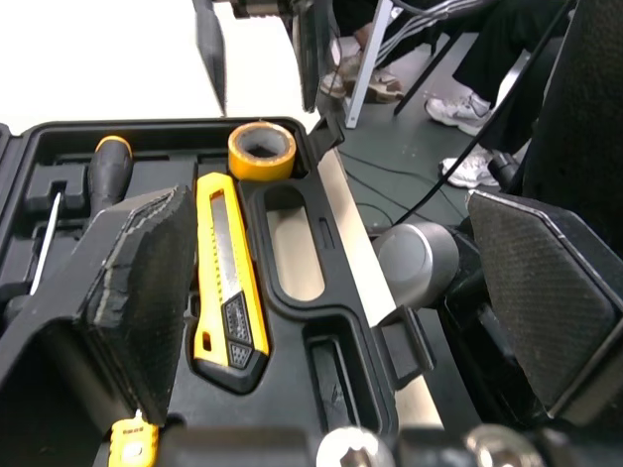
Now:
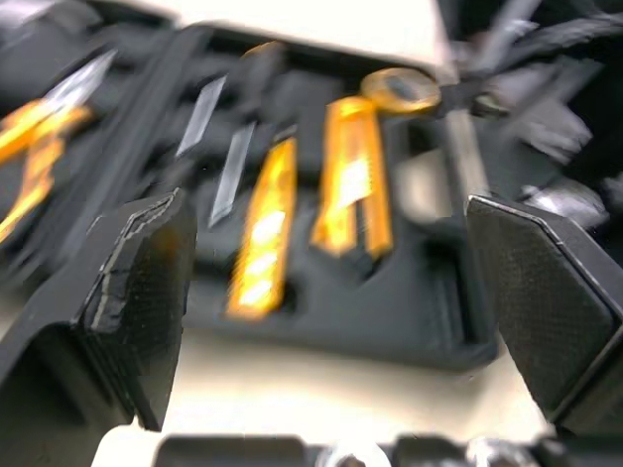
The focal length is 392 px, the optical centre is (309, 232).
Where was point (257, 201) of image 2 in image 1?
hidden
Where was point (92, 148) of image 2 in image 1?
out of view
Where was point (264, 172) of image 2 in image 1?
hidden
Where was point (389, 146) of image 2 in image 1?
[253, 224]
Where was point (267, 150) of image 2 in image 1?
hidden
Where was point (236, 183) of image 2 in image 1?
hidden
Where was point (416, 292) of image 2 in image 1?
[299, 396]
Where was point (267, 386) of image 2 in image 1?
out of view
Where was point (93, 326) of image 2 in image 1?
on the gripper
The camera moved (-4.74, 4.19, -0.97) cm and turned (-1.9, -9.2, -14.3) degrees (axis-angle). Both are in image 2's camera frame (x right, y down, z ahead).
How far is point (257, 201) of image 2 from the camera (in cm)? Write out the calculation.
In image 1: hidden, so can't triangulate
Estimated depth ≈ 22.0 cm
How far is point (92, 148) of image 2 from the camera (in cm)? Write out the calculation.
In image 1: out of view, so can't triangulate
Estimated depth ≈ 22.0 cm
